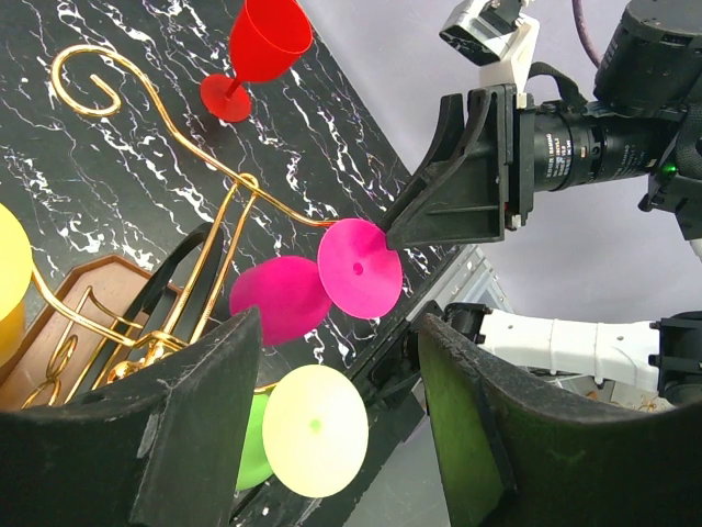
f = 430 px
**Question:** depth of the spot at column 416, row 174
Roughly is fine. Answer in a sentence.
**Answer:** The spot at column 416, row 174 appears at a camera distance of 335 mm.

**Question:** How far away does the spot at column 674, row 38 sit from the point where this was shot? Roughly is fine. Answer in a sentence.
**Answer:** The spot at column 674, row 38 is at a depth of 239 mm.

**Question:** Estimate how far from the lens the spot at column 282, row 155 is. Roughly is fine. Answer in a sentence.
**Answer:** Looking through the camera, the spot at column 282, row 155 is about 642 mm away.

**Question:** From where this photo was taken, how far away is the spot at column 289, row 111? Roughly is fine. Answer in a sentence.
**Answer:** The image puts the spot at column 289, row 111 at a depth of 673 mm.

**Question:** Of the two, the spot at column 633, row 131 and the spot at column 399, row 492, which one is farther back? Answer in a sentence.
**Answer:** Of the two, the spot at column 633, row 131 and the spot at column 399, row 492, the farther is the spot at column 399, row 492.

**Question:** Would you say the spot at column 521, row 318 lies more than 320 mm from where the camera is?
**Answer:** Yes

